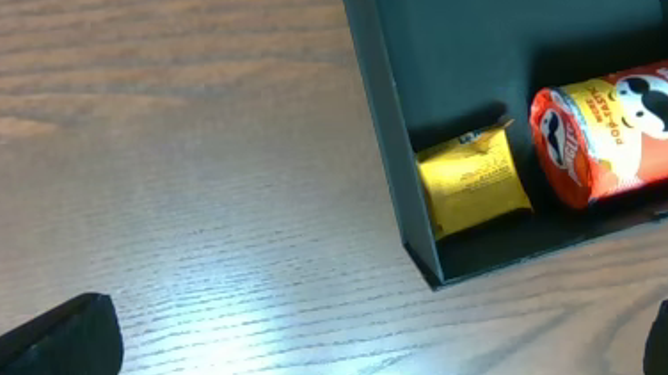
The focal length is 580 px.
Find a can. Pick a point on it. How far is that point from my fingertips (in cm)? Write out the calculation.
Where the fingertips would meet: at (373, 328), depth ≈ 9.5 cm
Can: at (642, 125), depth ≈ 29.5 cm
Ahead = object depth - fingertip depth = 29.5 - 9.5 = 20.0 cm
Right of the fingertips ≈ 13.6 cm
Down from the fingertips ≈ -3.3 cm
Straight-line distance = sqrt(ahead^2 + right^2 + down^2) = sqrt(20.0^2 + 13.6^2 + (-3.3)^2) = 24.4 cm
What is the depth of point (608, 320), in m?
0.373
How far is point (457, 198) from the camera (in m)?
0.327
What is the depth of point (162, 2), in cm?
32.9
